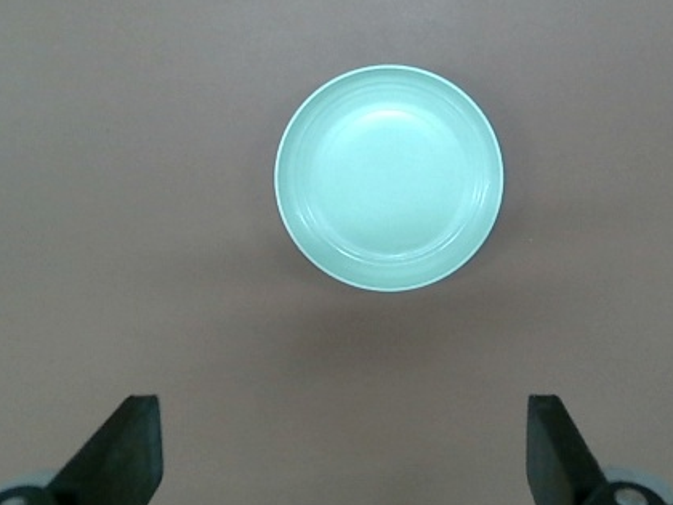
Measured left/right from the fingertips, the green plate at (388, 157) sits 1.3 cm to the right.
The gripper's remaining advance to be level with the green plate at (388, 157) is 39.3 cm.
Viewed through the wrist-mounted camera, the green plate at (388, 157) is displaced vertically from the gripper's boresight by 4.2 cm up.
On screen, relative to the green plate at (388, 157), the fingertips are lower.
